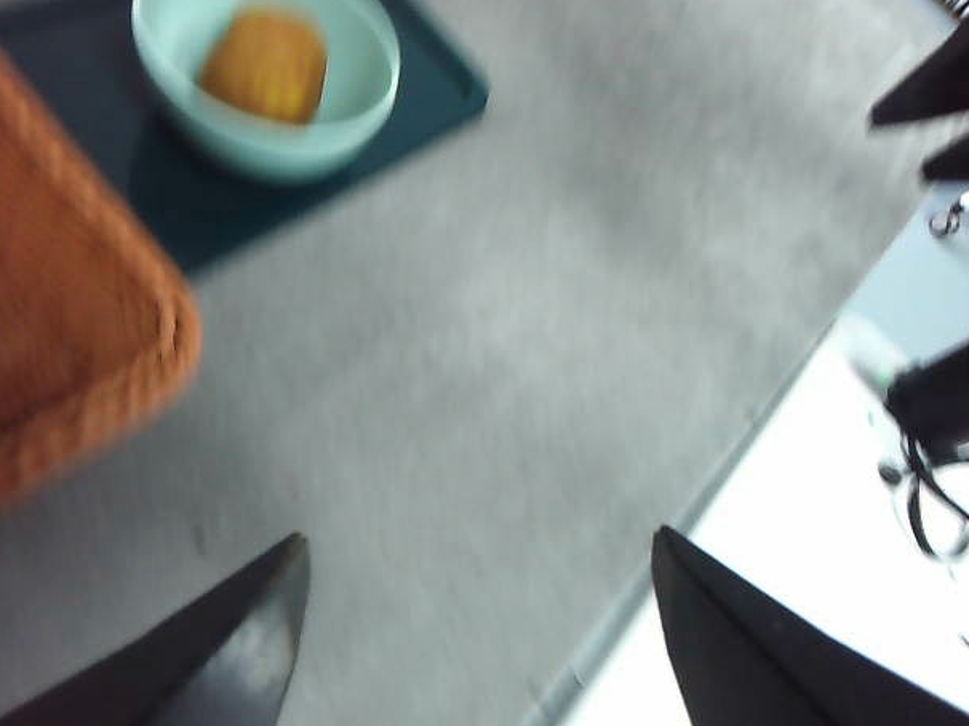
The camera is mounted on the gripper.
Toward which side of the picture must the small orange-brown fruit be pushed to come into line with the gripper?
Answer:
right
Please indicate whether the gripper jaws are to the right or left of the bowl at (175, 24) in the image.
Answer:
right
After a forward step of 60 cm, would the gripper's fingertips sit short of the bowl at (175, 24)?
Answer:
no
In the image, which vertical direction moves the gripper toward the bowl at (175, 24)?
Answer:
up
